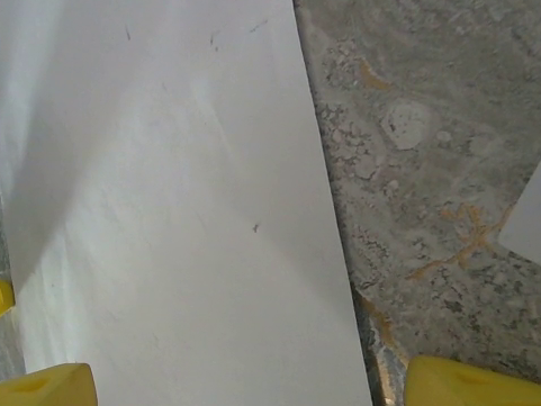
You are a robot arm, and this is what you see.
> What offset, measured in the gripper's frame, separates the fingertips from the paper near <172, 237> (centimeters)? A rough figure will do. Use signs: + is right and up and forward.
-3, 0, 6
